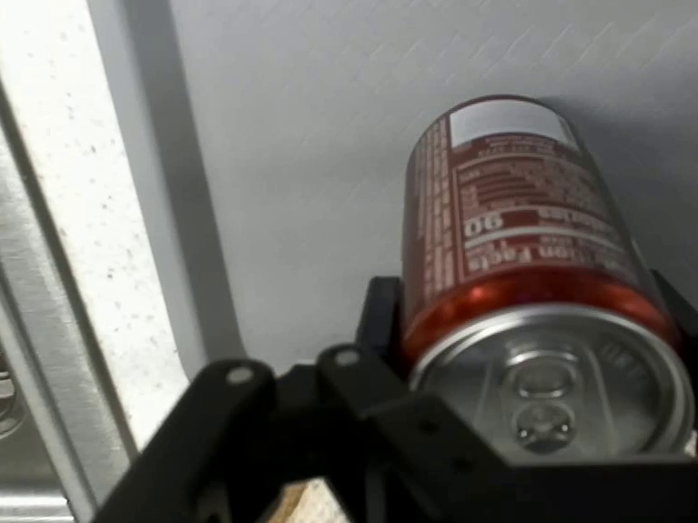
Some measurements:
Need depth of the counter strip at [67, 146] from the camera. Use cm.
25.2

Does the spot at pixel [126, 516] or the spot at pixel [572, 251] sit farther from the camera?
spot at pixel [572, 251]

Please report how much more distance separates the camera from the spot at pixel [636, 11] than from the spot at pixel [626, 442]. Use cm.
5.9

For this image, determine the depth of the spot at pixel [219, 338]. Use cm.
26.4

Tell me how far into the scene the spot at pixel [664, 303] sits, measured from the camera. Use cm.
13.9

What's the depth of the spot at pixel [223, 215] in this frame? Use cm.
24.8

